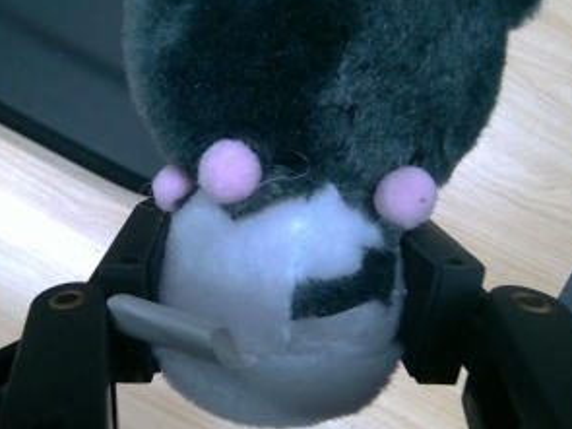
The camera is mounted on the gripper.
Could you estimate how far the point at (148, 253) is from the camera?
=> Approx. 7.5 cm
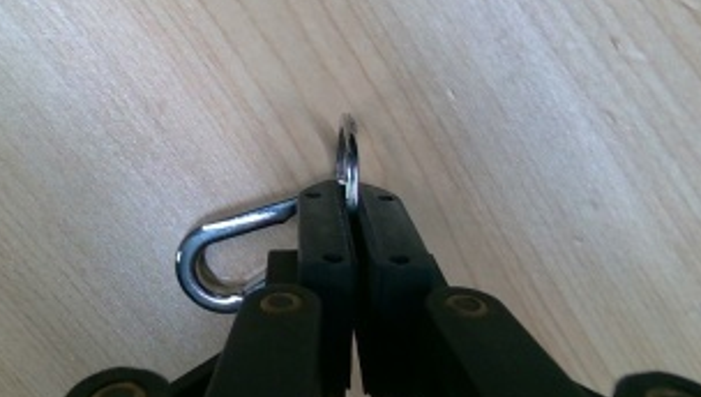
Could you estimate how far the silver carabiner clip located at (213, 266) is from the camera?
=> Approx. 11.8 cm
